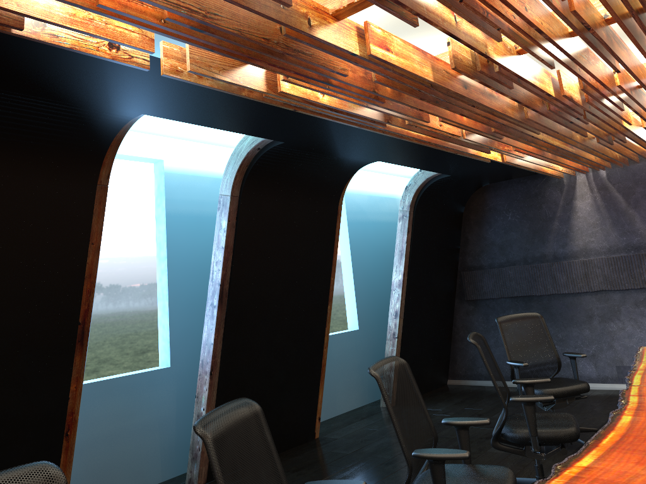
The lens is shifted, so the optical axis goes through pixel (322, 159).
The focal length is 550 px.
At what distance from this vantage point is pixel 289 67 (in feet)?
10.3

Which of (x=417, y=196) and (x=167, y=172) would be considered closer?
(x=167, y=172)

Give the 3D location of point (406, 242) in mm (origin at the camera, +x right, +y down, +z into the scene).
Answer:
(1183, 1188, 7831)

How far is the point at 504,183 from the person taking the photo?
8715mm

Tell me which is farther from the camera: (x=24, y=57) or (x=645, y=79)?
(x=645, y=79)

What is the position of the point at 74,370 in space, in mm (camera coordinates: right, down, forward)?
(-1909, 1626, 4244)

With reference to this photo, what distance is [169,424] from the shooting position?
5.62 meters

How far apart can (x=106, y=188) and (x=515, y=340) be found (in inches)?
168

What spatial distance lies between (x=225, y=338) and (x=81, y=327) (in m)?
1.47

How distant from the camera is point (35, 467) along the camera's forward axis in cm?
178

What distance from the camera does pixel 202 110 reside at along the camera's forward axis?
4046 millimetres

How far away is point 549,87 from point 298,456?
176 inches

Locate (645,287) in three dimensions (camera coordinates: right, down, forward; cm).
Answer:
(426, 170, 730)

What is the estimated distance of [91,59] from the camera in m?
3.07

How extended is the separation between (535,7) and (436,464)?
2.46 m

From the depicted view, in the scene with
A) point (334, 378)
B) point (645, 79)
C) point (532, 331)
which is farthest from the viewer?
point (334, 378)

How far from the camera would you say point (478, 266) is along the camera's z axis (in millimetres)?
8826

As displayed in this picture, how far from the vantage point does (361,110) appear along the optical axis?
414cm

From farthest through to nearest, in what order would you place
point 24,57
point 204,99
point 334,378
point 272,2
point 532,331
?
point 334,378 → point 532,331 → point 204,99 → point 24,57 → point 272,2

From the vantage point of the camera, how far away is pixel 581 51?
3638mm

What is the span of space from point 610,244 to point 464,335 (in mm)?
2657

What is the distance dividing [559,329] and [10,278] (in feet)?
23.3

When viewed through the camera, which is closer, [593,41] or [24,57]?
[24,57]
